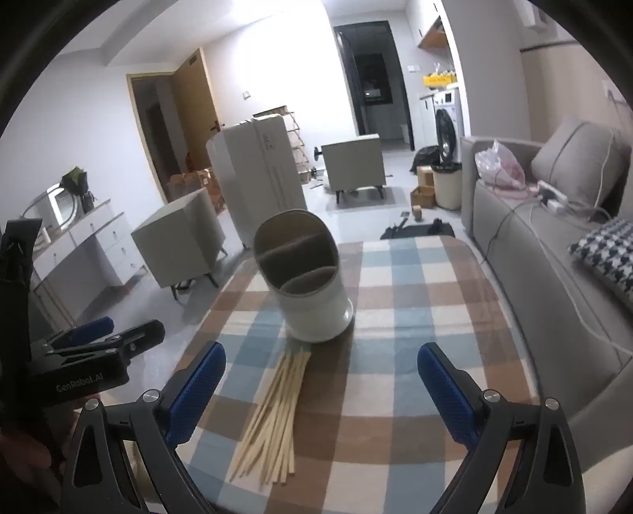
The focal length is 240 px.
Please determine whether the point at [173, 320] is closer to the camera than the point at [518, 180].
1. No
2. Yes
1
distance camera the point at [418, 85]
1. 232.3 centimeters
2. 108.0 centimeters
1
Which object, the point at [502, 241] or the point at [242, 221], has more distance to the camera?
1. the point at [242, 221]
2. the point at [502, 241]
1
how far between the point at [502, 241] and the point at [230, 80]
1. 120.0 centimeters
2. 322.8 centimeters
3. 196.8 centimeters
2
